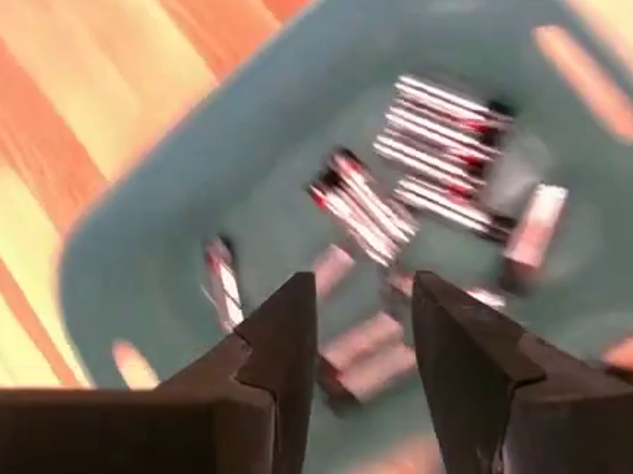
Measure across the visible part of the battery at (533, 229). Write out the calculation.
True span ≈ 4.8 cm
Edge pixels: (509, 291), (551, 186)
Apparent span = √((551 - 509)² + (291 - 186)²) = 113 px
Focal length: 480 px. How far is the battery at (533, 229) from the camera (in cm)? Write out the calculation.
Depth = focal length × true span / apparent span = 480 × 4.8 / 113 = 20.4 cm
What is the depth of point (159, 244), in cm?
22.4
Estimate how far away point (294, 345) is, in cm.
7.3
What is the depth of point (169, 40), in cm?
26.8
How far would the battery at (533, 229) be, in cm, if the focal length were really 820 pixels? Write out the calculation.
Depth = focal length × true span / apparent span = 820 × 4.8 / 113 = 34.8 cm
